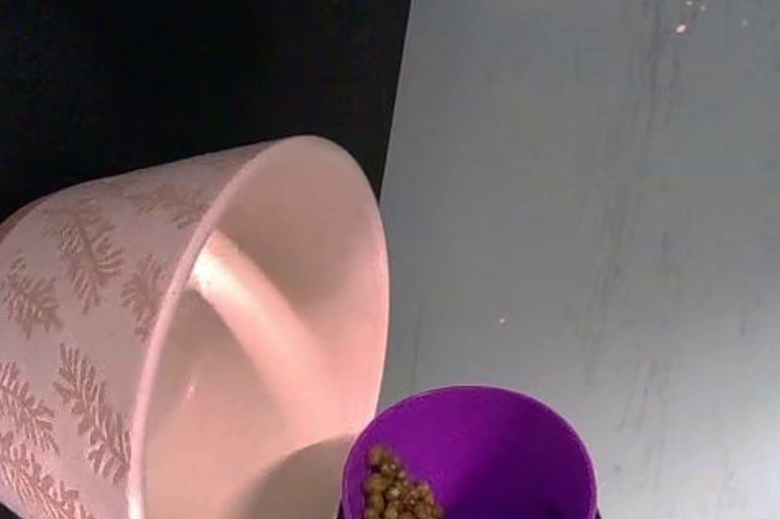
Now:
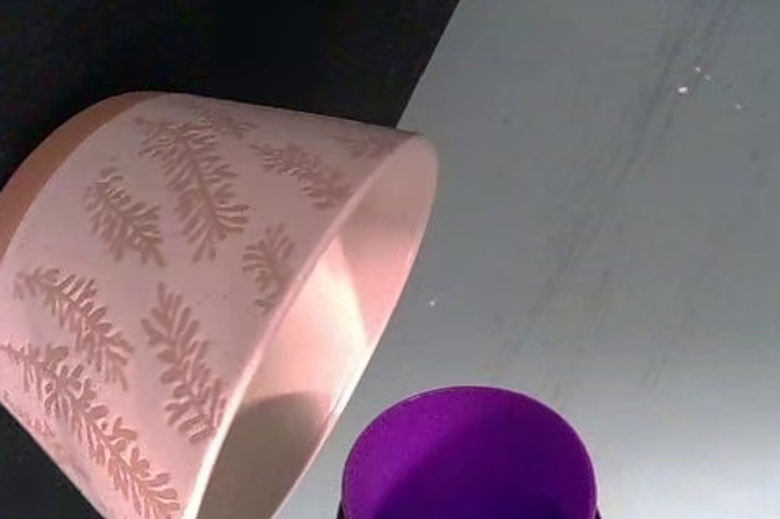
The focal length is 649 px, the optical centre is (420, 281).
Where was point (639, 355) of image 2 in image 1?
[729, 306]
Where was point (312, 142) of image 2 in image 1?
[184, 174]
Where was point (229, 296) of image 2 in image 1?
[113, 335]
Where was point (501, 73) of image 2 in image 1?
[496, 78]
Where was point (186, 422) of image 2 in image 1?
[106, 465]
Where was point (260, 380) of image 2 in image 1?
[276, 428]
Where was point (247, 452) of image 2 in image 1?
[275, 500]
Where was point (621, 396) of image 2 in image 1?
[724, 354]
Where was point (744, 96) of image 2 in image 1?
[748, 11]
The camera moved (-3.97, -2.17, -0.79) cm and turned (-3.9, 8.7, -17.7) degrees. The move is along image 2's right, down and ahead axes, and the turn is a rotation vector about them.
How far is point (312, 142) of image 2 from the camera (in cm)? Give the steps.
Same point in image 1: (184, 174)
Lens distortion: small
Without the rotation = (184, 174) rotated by (3.9, -8.7, 17.7) degrees = (117, 31)
Parallax in x = 117 - 312 = -195 px
Pixels from centre = 117 - 420 = -303 px
Depth = (focal length × move right - pixels from centre × move ahead) / parallax = (649 × (-3.97) - (-303) × (-0.79)) / (-195) = (-2576.53 - 239.37) / (-195) = -2815.9 / (-195) = 14.4 cm
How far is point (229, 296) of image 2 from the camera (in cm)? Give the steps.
Same point in image 1: (113, 335)
Lens distortion: small
Without the rotation = (113, 335) rotated by (3.9, -8.7, 17.7) degrees = (-12, 173)
Parallax in x = -12 - 229 = -241 px
Pixels from centre = -12 - 420 = -432 px
Depth = (focal length × move right - pixels from centre × move ahead) / parallax = (649 × (-3.97) - (-432) × (-0.79)) / (-241) = (-2576.53 - 341.28) / (-241) = -2917.81 / (-241) = 12.1 cm
